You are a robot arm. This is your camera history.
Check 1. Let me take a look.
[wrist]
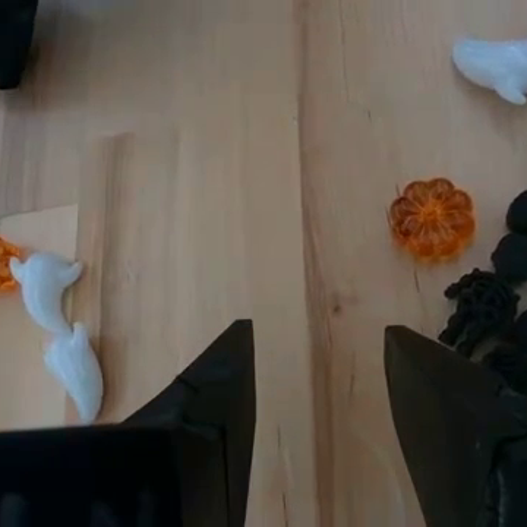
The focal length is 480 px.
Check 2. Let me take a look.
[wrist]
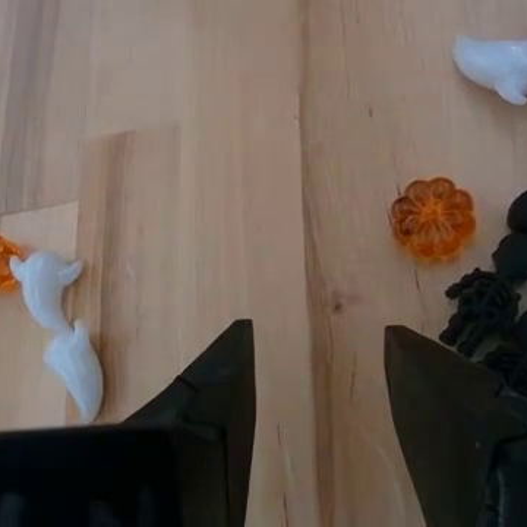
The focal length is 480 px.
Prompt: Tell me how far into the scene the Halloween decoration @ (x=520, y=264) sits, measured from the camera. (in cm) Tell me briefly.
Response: Roughly 11.9 cm.

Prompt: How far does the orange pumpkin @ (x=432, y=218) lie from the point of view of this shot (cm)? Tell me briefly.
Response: Close to 13.0 cm.

